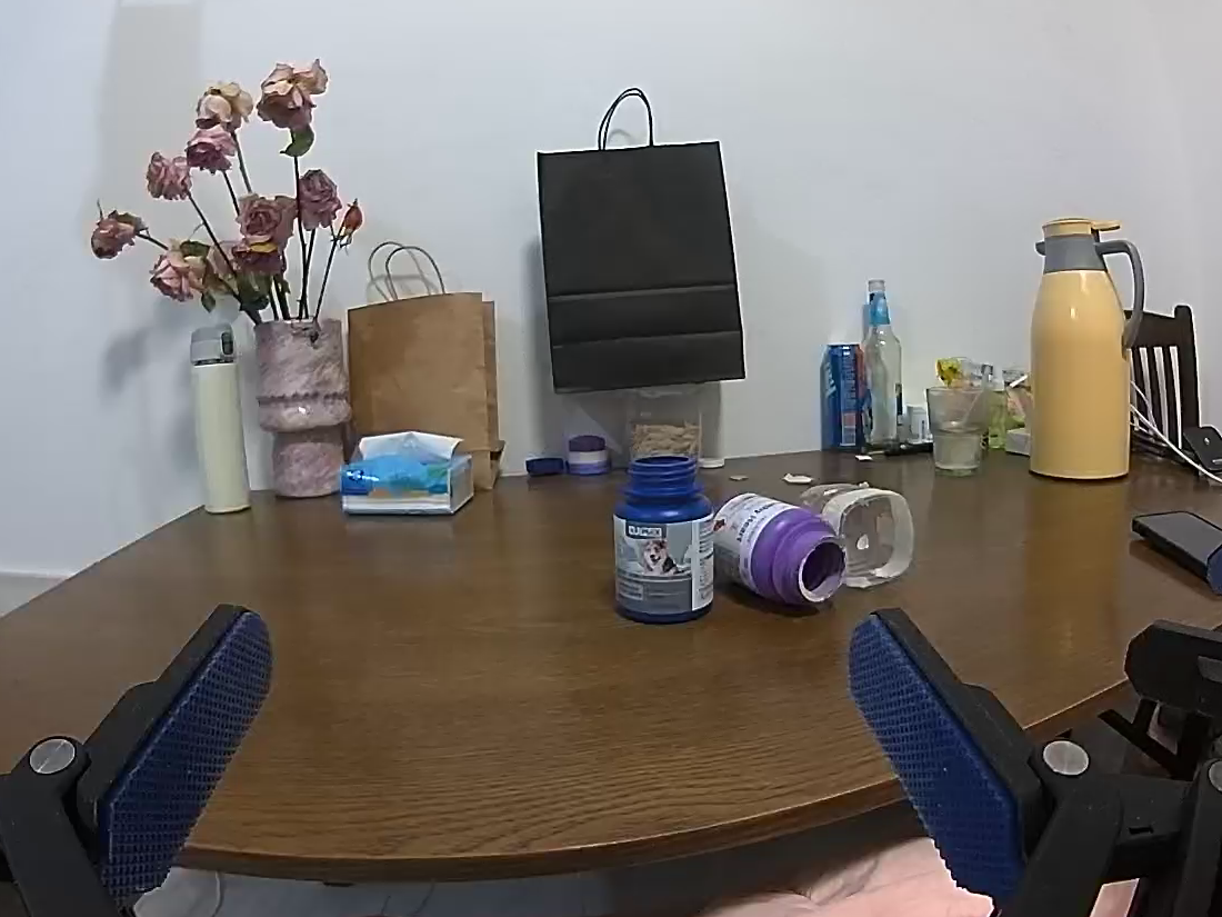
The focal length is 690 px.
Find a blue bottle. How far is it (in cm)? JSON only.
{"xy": [663, 555], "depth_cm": 39.9}
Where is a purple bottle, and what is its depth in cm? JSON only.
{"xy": [781, 549], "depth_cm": 39.3}
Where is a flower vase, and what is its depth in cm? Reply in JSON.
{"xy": [306, 409], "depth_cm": 84.4}
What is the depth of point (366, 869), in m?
0.194
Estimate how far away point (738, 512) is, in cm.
44.0
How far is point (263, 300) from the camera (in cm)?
83.2
